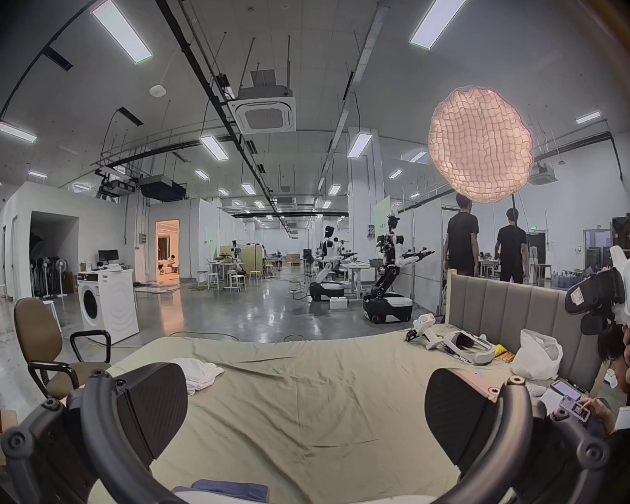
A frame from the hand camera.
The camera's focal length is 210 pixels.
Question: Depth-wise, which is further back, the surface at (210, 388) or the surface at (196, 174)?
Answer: the surface at (196, 174)

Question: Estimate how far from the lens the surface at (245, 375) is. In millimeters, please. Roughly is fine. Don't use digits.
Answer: seven hundred fifty-seven millimetres

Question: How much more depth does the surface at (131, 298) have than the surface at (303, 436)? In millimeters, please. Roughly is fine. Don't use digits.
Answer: one thousand five hundred thirteen millimetres

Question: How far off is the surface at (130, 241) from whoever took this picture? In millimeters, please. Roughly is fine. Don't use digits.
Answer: five thousand four hundred eighty millimetres

